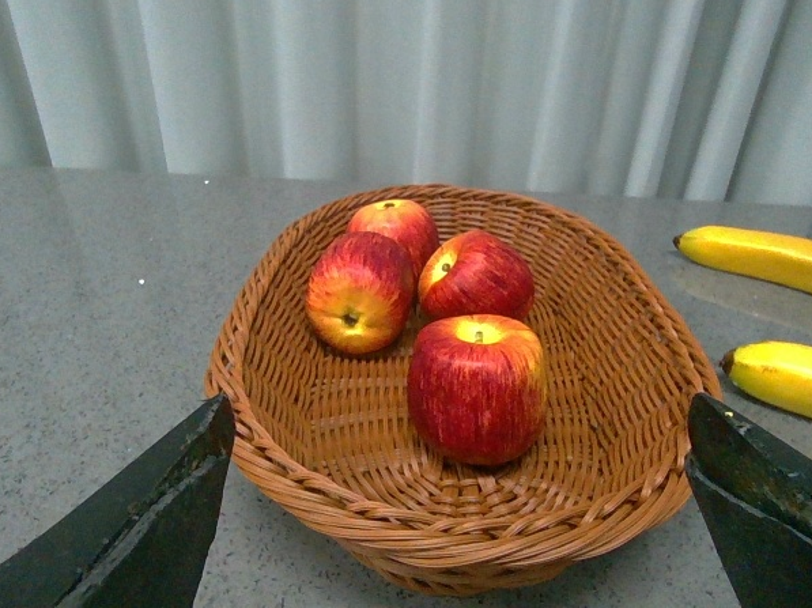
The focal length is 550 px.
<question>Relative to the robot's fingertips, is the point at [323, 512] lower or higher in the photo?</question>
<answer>lower</answer>
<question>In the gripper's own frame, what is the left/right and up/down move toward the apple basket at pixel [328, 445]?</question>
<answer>4.5 cm left and 13.4 cm down</answer>
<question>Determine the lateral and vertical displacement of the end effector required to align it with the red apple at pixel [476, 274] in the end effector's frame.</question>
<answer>3.4 cm right and 7.9 cm down</answer>
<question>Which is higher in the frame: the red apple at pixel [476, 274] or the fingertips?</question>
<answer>the red apple at pixel [476, 274]</answer>
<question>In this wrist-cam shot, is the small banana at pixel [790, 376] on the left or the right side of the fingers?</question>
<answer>right</answer>
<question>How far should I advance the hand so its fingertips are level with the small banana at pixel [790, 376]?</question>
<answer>16.8 cm</answer>
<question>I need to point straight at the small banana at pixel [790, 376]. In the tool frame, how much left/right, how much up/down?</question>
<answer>21.7 cm right and 13.0 cm down</answer>
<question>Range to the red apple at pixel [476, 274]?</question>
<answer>31.3 cm</answer>
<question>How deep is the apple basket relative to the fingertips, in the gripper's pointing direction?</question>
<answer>11.9 cm</answer>
